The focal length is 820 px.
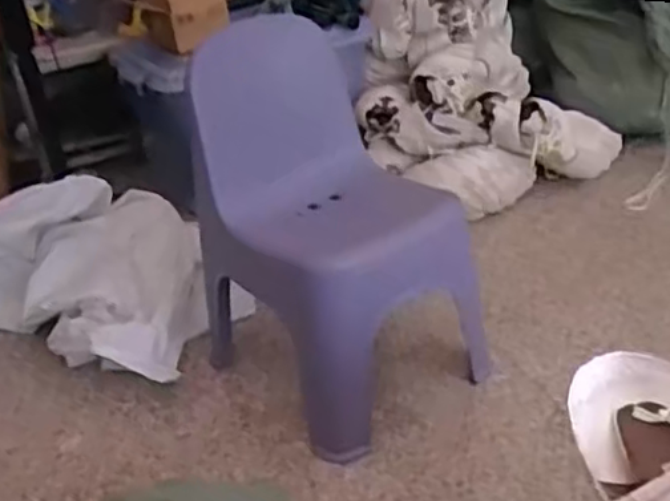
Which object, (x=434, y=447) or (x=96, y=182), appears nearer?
(x=434, y=447)

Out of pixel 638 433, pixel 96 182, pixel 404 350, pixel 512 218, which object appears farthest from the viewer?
pixel 512 218

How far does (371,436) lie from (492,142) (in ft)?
2.73

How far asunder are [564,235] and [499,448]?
66.1 centimetres

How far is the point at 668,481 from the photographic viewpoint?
72.0 cm

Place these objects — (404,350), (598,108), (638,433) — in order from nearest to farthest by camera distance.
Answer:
(638,433), (404,350), (598,108)

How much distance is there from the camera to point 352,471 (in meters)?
1.18

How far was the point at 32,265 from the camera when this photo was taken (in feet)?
4.96

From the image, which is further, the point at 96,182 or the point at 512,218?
the point at 512,218

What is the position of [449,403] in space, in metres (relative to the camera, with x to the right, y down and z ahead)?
(0.178, 0.237, 1.279)

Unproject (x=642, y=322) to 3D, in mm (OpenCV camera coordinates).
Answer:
(538, 126, 1449)

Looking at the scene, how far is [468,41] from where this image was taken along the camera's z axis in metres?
1.92

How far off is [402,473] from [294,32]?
66.3cm

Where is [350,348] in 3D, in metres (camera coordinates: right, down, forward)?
(0.022, 0.145, 1.215)

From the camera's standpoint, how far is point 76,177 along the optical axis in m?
1.60

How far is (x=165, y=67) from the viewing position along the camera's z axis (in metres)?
2.00

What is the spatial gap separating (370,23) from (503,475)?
3.710 feet

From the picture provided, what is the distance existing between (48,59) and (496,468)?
1.23 metres

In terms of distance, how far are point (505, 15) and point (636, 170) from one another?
1.523ft

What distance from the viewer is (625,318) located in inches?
57.95

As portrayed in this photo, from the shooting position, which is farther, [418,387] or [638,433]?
[418,387]

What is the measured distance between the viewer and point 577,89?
1.99 meters

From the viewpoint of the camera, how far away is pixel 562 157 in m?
1.82
